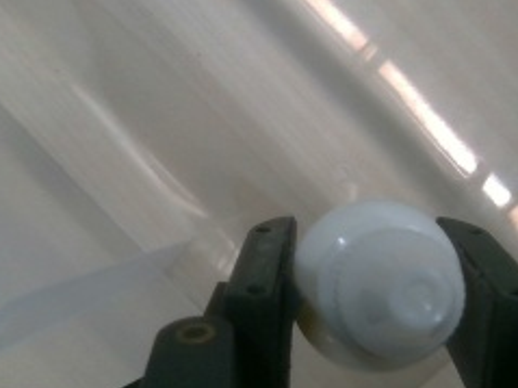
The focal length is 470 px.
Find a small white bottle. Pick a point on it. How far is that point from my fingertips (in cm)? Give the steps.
Where the fingertips would meet: at (357, 250), depth ≈ 11.2 cm
Small white bottle: at (380, 282), depth ≈ 7.5 cm
Ahead = object depth − fingertip depth = 7.5 − 11.2 = -3.7 cm
Right of the fingertips ≈ 0.1 cm
Down from the fingertips ≈ 0.3 cm
Total distance = √(ahead² + right² + down²) = √((-3.7)² + 0.1² + 0.3²) = 3.7 cm
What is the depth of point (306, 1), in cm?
15.5
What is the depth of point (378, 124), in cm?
15.8
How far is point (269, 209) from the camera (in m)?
0.163
